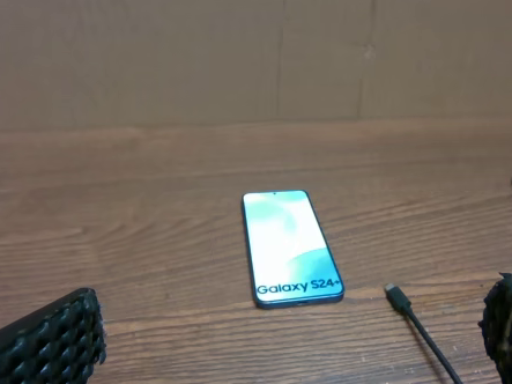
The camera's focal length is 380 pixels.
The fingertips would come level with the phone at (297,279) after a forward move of 0.175 meters.
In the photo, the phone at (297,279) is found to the right of the gripper.
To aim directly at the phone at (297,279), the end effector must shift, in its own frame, down.
